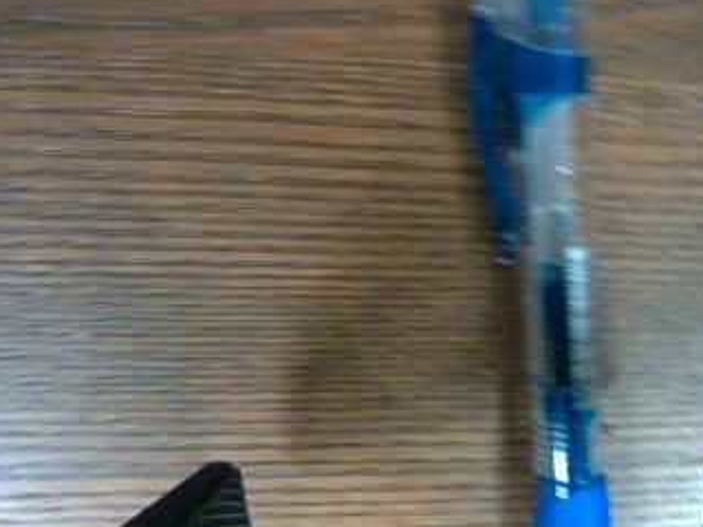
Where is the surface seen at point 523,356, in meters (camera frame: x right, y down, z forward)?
(0.027, 0.014, 0.110)

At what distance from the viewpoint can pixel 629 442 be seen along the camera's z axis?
112 mm

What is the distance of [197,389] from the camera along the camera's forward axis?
11.4 centimetres

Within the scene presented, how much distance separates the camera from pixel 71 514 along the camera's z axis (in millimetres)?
119

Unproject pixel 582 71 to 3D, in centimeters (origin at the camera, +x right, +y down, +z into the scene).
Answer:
(3.1, -2.6, 9.3)

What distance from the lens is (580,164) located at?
0.341ft

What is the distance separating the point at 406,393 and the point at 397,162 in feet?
0.12

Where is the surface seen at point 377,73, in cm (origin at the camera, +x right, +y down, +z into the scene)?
(0.4, -2.7, 10.3)

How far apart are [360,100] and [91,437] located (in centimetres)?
6.4

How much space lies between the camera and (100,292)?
4.39 inches

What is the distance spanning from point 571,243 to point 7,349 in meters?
0.08

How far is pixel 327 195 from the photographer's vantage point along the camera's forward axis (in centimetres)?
10.7

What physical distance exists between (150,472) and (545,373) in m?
0.06

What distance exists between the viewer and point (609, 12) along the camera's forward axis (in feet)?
0.33

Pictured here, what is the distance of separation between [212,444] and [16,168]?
0.05m

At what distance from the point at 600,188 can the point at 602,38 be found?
22 mm

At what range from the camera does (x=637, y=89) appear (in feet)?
0.33

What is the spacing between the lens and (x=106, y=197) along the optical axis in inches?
4.28
